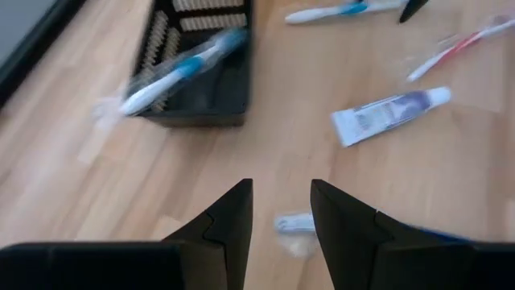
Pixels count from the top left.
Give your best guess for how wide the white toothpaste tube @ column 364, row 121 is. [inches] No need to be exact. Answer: 1
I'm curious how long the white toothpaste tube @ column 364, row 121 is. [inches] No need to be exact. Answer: 4
